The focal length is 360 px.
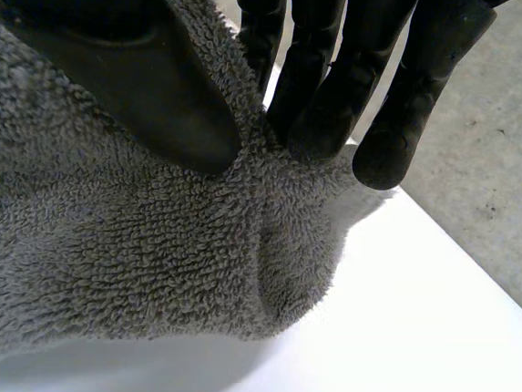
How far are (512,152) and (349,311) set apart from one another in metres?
0.353

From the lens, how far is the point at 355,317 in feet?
1.260

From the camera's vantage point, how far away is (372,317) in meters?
0.394

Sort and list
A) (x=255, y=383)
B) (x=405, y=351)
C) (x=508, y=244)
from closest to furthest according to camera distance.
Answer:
(x=255, y=383) → (x=405, y=351) → (x=508, y=244)

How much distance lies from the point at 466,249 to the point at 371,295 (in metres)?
0.260

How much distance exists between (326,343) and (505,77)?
17.72 inches

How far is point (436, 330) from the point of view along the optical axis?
422 mm

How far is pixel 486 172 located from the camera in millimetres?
535

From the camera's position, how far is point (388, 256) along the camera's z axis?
46.5 centimetres

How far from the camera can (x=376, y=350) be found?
1.236ft

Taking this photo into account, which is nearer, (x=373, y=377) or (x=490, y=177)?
(x=373, y=377)

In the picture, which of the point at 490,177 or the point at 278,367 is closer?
the point at 278,367

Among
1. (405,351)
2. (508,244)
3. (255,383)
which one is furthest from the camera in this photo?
(508,244)

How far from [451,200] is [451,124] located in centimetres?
12.1

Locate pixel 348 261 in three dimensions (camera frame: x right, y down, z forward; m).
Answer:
(0.104, 0.078, 0.426)

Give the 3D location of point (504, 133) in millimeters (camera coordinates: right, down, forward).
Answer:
(357, -91, 512)

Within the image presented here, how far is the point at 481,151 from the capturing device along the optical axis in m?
0.535

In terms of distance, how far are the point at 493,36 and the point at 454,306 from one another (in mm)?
386

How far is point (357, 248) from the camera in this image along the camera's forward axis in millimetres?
447

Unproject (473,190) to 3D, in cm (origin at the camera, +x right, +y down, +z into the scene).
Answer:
(33.2, -0.8, 54.9)

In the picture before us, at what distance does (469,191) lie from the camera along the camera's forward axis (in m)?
0.554

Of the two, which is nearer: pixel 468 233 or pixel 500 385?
pixel 500 385

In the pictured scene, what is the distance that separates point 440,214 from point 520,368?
23.7cm
